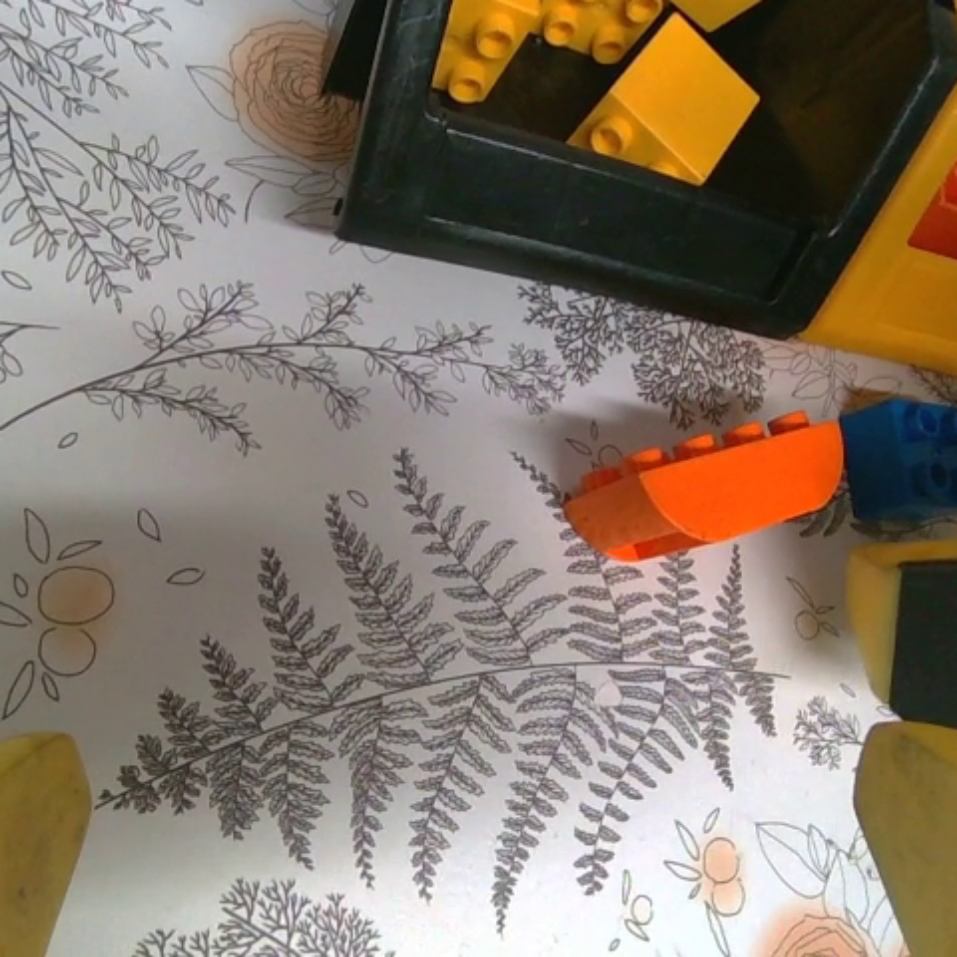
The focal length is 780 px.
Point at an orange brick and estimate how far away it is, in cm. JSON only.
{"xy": [708, 489], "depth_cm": 16.9}
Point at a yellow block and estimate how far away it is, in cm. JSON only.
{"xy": [692, 104], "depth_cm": 19.1}
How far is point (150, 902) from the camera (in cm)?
13.6
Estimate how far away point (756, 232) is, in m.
0.17
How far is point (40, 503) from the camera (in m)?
0.14
